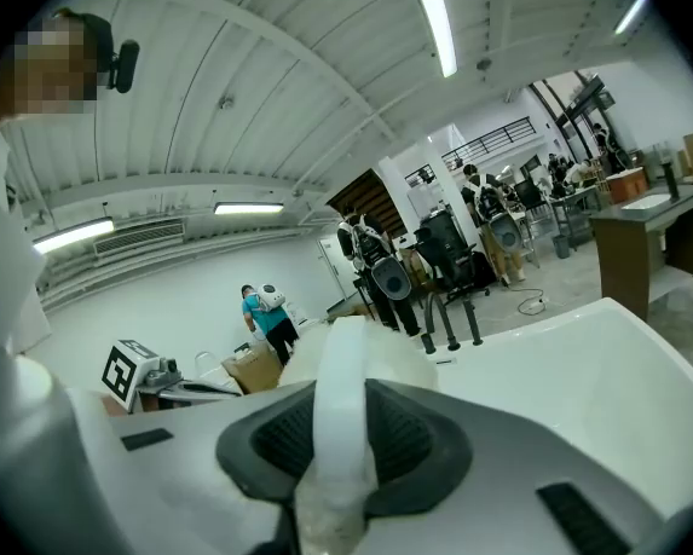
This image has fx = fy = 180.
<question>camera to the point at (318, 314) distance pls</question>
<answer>about 426.3 centimeters</answer>
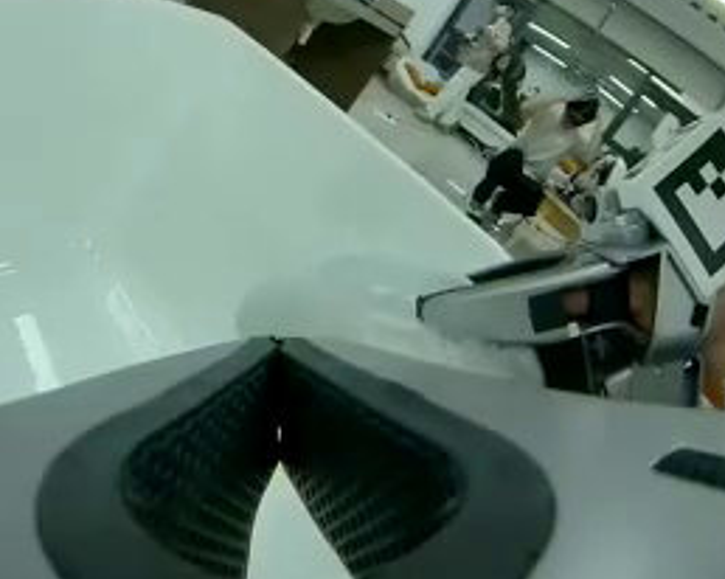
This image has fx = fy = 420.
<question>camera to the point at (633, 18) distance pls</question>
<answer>about 426.2 centimeters</answer>
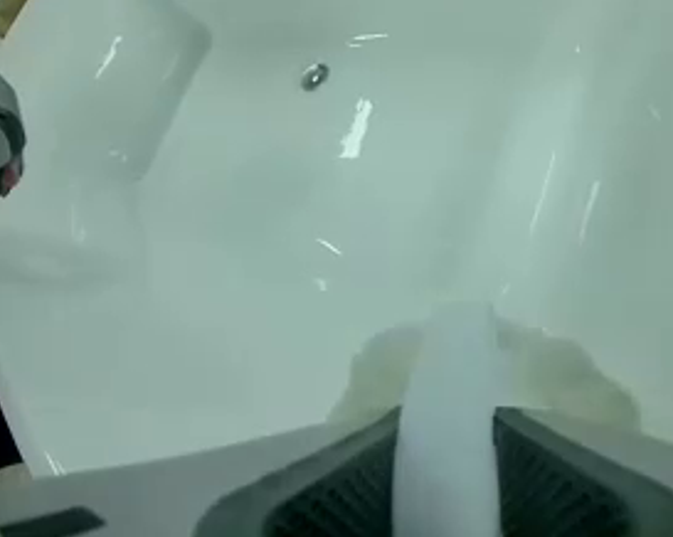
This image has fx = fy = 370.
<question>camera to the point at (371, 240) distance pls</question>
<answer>about 60.6 centimeters</answer>
